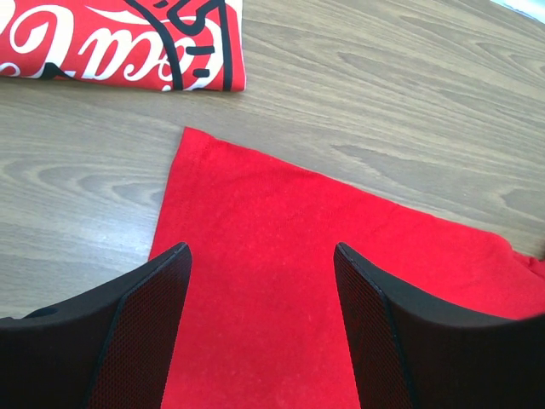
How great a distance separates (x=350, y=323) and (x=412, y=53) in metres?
0.318

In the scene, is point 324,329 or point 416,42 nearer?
point 324,329

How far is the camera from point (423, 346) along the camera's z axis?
0.061 m

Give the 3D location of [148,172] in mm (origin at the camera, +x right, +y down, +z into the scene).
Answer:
(-96, -27, 252)

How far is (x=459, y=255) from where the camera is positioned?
0.309 metres

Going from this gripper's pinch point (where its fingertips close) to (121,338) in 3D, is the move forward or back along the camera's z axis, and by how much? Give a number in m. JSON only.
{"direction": "back", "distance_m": 0.065}

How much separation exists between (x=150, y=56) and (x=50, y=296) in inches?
7.10

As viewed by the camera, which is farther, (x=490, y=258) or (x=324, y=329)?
(x=490, y=258)

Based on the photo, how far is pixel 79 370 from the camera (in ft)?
0.218

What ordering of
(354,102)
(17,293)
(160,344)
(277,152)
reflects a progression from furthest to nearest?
(354,102), (277,152), (17,293), (160,344)

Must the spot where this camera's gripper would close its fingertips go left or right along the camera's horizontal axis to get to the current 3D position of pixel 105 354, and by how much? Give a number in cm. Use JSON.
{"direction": "left", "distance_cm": 3.3}

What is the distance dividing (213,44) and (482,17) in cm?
32.3

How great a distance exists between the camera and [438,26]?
0.356 metres

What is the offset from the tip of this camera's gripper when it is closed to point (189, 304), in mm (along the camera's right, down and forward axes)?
(-56, 51, 94)

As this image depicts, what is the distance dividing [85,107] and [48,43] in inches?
1.83

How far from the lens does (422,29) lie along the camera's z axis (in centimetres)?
35.0

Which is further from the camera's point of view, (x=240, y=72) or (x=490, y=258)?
(x=490, y=258)

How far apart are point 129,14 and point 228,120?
0.100 meters

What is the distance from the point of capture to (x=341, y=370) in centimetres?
26.3

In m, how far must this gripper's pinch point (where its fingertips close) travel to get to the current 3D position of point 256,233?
0.115

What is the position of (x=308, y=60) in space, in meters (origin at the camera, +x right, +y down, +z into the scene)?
(0.031, -0.137, 0.306)

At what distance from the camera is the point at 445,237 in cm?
30.9

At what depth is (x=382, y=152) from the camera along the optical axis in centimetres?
31.0

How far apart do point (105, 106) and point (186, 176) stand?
0.269 ft

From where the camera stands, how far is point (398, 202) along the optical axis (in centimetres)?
30.5

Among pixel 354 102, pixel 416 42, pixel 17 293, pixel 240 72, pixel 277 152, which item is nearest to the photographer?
pixel 17 293

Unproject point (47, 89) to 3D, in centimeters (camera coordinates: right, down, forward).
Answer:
(-16.8, -8.8, 24.4)
